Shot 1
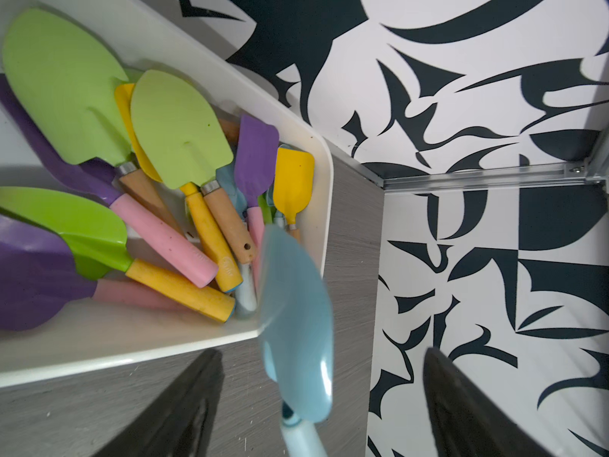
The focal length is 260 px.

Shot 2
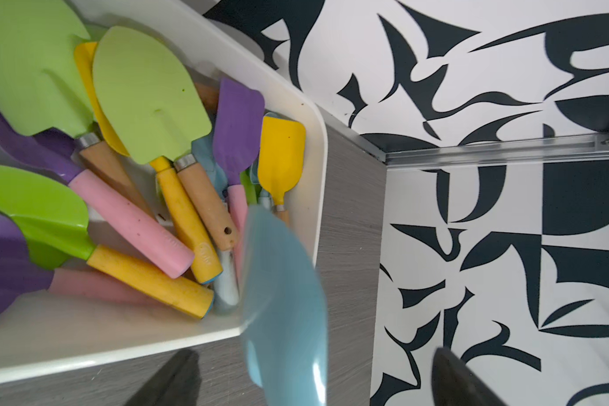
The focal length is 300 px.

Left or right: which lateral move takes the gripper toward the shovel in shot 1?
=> left
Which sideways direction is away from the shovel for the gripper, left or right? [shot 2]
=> right
